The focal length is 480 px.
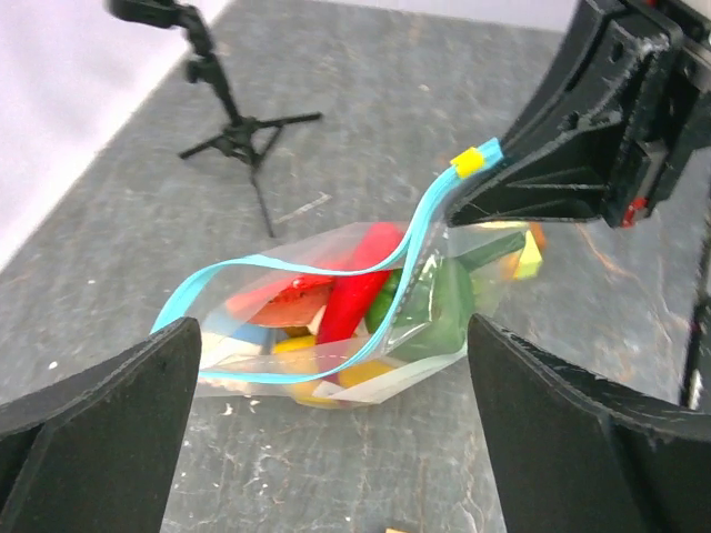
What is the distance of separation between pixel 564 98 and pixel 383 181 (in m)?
0.33

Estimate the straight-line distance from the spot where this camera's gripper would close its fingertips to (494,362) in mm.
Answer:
50

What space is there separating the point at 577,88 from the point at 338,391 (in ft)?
0.75

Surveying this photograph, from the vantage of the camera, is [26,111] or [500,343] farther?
[26,111]

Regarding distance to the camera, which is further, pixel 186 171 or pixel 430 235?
pixel 186 171

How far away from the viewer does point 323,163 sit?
1.882 ft

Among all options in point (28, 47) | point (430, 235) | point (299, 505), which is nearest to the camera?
point (430, 235)

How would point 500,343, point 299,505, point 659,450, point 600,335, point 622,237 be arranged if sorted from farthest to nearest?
1. point 622,237
2. point 600,335
3. point 299,505
4. point 500,343
5. point 659,450

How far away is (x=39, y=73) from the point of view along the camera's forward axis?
0.56m

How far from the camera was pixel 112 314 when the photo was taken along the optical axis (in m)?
0.50

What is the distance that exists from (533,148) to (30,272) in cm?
56.7

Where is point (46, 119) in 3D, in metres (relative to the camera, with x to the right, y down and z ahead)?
(-0.386, -0.183, 0.580)

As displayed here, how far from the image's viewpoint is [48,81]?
568mm

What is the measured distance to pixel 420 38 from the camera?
668 millimetres

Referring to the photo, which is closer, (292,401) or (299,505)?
(299,505)

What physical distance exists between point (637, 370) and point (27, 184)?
0.70m

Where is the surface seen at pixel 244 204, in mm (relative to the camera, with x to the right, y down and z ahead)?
(-130, -72, 557)

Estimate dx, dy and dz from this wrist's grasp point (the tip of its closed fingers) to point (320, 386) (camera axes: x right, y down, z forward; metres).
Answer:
(-0.017, 0.064, 0.183)

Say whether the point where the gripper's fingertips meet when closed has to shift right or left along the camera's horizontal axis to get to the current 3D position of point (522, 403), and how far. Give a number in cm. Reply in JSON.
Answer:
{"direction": "right", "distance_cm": 4.4}

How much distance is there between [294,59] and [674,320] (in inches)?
22.12

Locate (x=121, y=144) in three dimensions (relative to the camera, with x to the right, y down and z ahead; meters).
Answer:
(-0.317, -0.165, 0.636)

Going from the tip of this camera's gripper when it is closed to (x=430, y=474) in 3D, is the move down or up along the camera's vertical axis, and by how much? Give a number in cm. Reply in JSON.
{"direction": "down", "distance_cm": 15.1}

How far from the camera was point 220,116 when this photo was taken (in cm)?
64.0

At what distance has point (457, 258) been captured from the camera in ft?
0.92

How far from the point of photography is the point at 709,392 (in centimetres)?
39.6

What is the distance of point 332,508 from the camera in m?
0.39

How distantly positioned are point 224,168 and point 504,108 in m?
0.35
